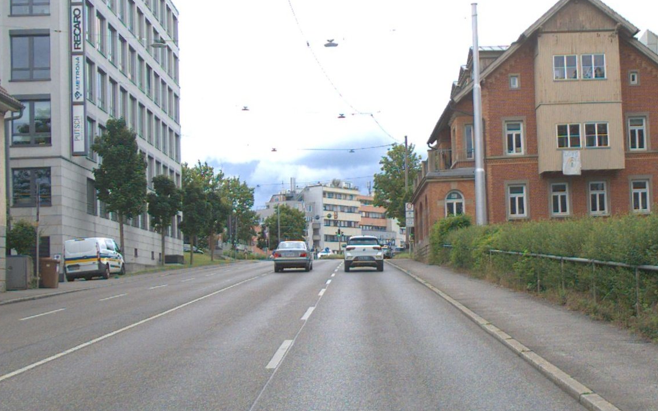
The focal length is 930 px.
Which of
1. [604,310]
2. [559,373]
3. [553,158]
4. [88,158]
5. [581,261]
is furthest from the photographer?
[88,158]

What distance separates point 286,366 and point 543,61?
41.4m

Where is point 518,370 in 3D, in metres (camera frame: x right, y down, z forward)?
(2.15, 1.79, 10.45)

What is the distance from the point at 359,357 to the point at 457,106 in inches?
1609

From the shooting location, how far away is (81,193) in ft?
179

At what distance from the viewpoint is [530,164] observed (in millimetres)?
50321

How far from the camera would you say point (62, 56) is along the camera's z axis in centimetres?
5201

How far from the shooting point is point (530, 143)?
5044 centimetres

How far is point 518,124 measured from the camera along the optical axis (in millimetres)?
50810

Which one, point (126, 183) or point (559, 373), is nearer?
point (559, 373)

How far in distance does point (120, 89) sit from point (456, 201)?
85.9 feet

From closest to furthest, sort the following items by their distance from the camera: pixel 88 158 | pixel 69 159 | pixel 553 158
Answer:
pixel 553 158
pixel 69 159
pixel 88 158

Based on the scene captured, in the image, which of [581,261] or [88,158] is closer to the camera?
[581,261]

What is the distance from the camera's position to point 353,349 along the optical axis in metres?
12.6

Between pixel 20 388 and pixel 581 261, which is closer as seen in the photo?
pixel 20 388

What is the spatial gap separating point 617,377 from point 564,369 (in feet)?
2.44

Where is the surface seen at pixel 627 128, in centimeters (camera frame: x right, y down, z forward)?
(1634, -400, 5033)

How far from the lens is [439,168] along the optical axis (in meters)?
62.4

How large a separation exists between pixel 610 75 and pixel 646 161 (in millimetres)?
4972

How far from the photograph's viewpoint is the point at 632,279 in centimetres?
1402

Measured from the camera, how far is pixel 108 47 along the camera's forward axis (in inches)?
2421

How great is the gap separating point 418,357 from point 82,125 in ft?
144

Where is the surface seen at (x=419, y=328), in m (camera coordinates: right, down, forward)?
(1.50, 1.94, 15.34)
